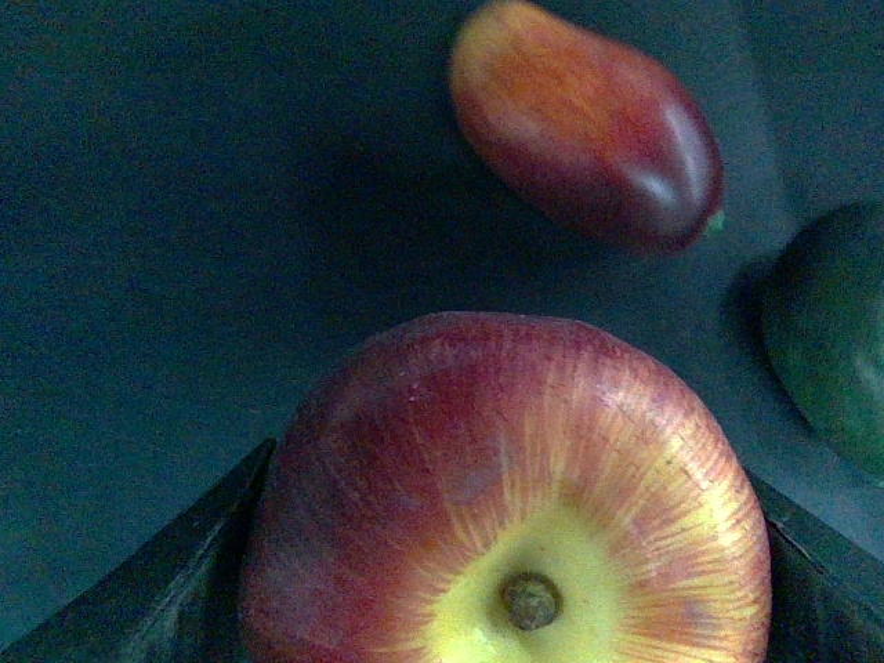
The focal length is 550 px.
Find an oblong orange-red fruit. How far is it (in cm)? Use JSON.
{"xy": [587, 125], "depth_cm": 17.7}
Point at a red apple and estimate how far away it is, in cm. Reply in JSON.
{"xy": [504, 484], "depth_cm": 6.2}
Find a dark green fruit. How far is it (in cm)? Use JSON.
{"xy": [829, 332], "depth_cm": 17.6}
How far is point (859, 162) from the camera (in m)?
0.221
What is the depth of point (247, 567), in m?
0.071
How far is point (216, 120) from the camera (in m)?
0.235
